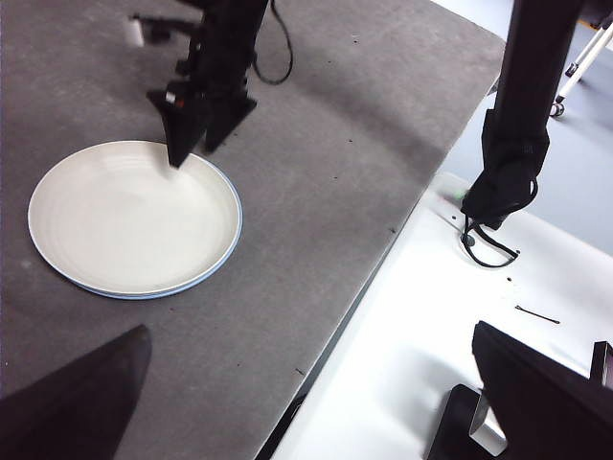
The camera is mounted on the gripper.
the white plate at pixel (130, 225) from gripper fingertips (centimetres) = 41
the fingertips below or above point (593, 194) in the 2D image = below
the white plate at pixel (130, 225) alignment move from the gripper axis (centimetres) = left by 20 / down by 9
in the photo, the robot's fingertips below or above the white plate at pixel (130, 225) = below
